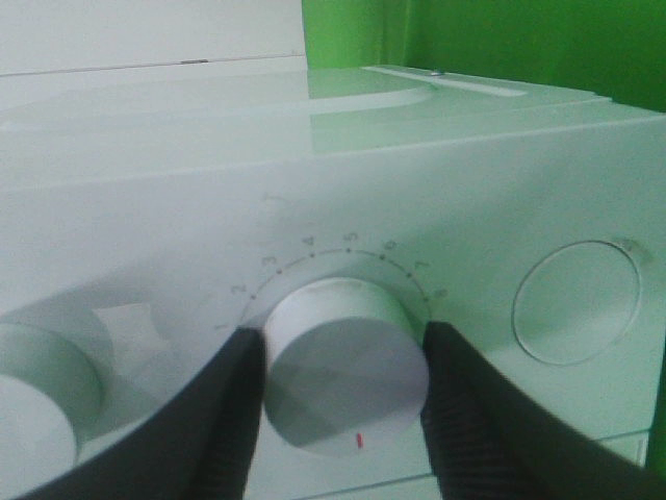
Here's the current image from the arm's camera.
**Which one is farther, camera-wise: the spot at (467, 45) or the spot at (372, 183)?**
The spot at (467, 45)

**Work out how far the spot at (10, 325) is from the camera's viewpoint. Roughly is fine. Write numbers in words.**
Eleven centimetres

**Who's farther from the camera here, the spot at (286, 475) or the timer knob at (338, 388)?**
The spot at (286, 475)

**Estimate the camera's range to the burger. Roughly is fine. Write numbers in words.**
Not found

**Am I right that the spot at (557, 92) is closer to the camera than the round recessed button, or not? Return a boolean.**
False

